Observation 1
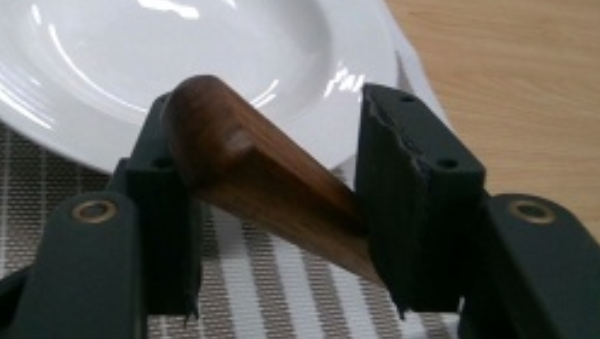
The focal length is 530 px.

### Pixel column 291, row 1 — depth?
around 11.0 inches

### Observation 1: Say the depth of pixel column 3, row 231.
around 6.7 inches

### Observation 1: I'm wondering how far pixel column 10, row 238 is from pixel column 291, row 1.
around 7.2 inches

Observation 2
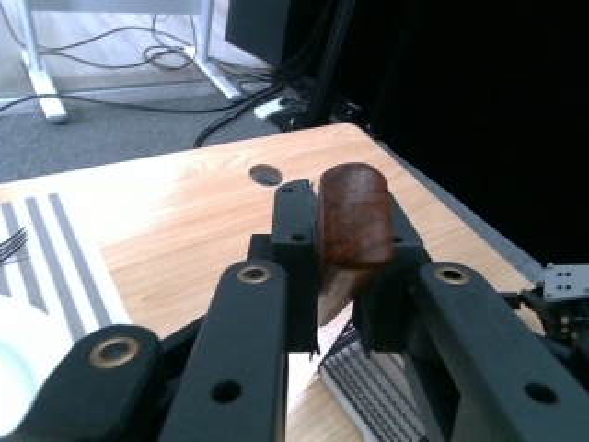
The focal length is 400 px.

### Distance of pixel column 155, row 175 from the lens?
around 21.1 inches

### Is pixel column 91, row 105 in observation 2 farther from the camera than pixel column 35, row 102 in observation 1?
yes

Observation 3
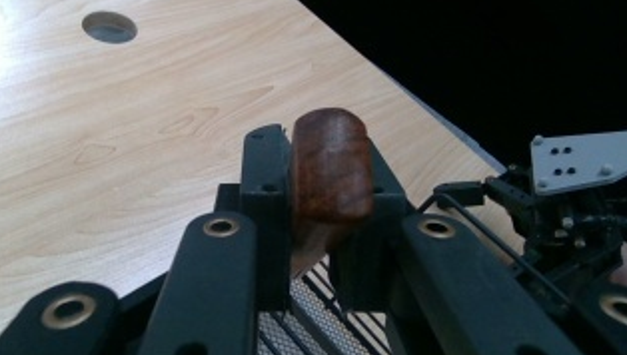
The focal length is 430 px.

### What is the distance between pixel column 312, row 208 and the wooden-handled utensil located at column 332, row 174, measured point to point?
around 0.3 inches

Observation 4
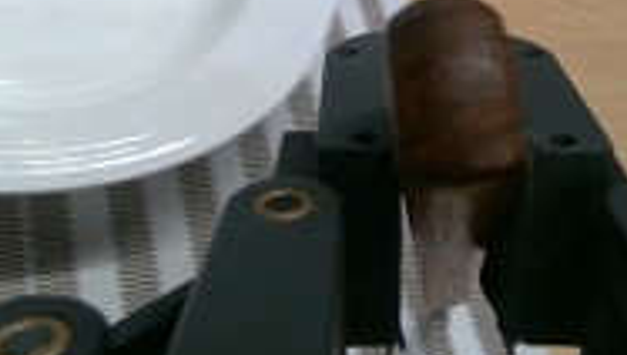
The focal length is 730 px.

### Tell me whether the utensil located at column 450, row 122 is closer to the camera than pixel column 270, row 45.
yes

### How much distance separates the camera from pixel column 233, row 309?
around 2.5 inches

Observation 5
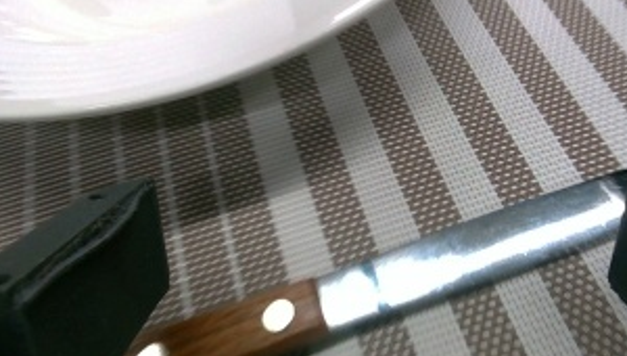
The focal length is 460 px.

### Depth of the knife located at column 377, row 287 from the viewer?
around 4.1 inches

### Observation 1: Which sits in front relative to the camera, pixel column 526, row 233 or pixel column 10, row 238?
pixel column 526, row 233

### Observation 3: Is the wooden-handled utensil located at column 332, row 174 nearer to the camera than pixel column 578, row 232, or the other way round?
the wooden-handled utensil located at column 332, row 174

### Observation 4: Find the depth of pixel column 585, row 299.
around 3.4 inches

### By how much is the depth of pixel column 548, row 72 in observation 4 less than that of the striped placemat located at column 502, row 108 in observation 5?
1.0 inches

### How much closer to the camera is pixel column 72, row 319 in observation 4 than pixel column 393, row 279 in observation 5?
1.5 inches

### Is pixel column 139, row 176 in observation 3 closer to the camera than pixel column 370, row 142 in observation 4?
no

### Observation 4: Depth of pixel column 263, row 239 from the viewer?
around 2.8 inches

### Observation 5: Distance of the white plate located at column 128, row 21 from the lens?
around 6.1 inches

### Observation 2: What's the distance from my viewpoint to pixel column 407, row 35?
around 55.8 inches

